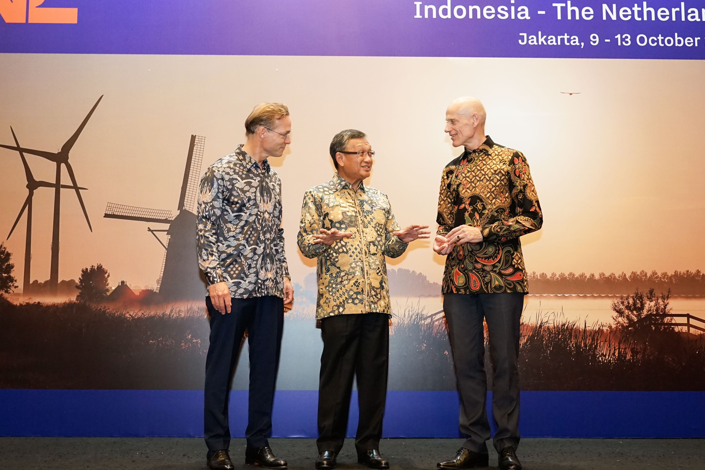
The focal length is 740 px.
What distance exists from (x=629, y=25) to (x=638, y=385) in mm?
2065

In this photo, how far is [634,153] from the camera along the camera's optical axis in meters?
4.23

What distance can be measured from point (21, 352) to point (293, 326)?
1.49m

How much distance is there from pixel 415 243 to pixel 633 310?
127cm

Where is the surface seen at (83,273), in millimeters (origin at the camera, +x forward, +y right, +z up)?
(4071, -1487, -211)

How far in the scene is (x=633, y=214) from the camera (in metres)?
4.21

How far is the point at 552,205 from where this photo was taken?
4222 mm

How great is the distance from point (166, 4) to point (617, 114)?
2687 millimetres

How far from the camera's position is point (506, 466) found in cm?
313

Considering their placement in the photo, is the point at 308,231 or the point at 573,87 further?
the point at 573,87

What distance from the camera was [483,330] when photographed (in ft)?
11.0

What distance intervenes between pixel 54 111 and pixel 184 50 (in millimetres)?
814

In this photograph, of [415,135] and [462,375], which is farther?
[415,135]

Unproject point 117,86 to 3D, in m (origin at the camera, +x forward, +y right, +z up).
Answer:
(4.15, -1.34, 0.85)

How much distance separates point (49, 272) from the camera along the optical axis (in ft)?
13.3

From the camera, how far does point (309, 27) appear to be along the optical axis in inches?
166

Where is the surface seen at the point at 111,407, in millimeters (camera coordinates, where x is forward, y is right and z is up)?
(4019, -1308, -934)

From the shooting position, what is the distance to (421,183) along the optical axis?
4182 mm

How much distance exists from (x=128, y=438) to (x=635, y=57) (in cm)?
355

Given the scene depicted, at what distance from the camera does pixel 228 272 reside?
126 inches
